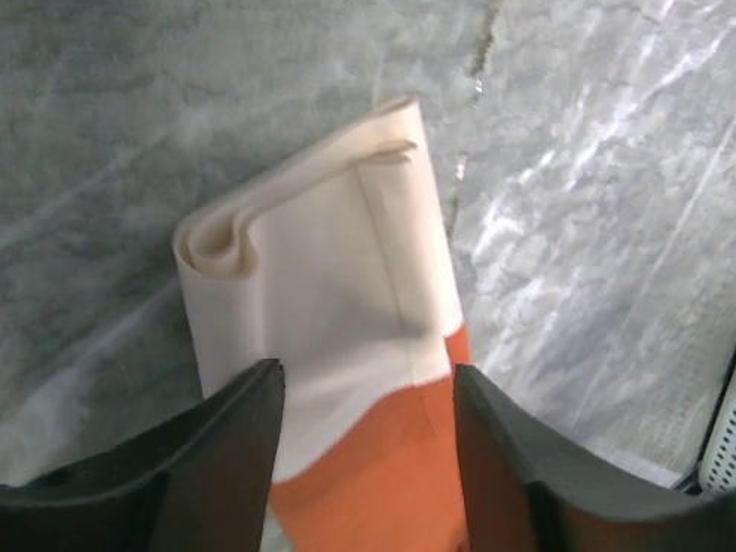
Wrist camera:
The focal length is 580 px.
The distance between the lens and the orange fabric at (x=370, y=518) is 8 in.
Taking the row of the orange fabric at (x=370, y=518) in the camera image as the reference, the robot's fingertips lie above it.
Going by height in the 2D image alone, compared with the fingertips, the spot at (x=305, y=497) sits lower.
